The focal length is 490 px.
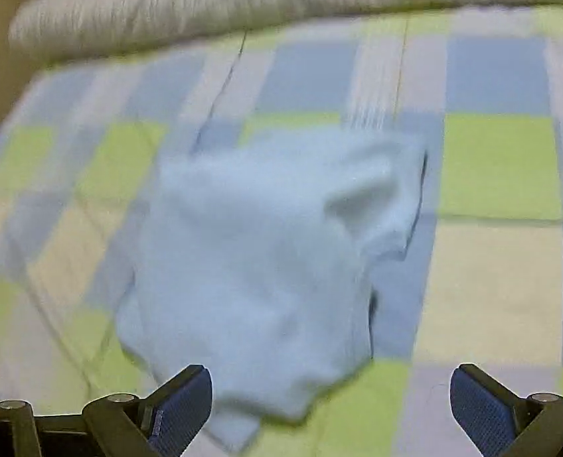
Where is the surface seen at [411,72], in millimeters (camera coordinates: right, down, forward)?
(184, -226, 671)

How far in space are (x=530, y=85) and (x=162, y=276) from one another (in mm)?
524

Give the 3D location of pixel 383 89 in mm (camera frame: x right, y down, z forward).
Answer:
(141, -198, 669)

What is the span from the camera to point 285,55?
790 millimetres

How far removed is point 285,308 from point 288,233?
7.1 cm

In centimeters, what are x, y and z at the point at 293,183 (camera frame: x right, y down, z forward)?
(1.3, -4.7, 51.9)

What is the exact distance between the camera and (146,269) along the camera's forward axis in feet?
1.681

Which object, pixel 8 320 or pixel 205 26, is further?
pixel 205 26

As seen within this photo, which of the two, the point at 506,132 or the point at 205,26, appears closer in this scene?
the point at 506,132

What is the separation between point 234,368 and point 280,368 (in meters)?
0.044

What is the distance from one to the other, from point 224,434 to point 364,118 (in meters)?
0.435

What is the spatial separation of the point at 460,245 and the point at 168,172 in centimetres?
32.5

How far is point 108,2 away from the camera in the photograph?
92.6cm

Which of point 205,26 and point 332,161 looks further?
point 205,26

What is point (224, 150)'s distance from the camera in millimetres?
710

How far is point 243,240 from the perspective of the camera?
1.584 feet

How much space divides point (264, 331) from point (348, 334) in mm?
78

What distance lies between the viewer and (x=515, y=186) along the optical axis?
514 millimetres

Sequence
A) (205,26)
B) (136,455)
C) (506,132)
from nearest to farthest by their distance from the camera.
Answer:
(136,455)
(506,132)
(205,26)

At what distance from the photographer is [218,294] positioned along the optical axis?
0.481m

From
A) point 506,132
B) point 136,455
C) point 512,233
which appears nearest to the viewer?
point 136,455

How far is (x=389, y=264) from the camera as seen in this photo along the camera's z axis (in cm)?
51.2

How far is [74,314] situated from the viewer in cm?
62.2
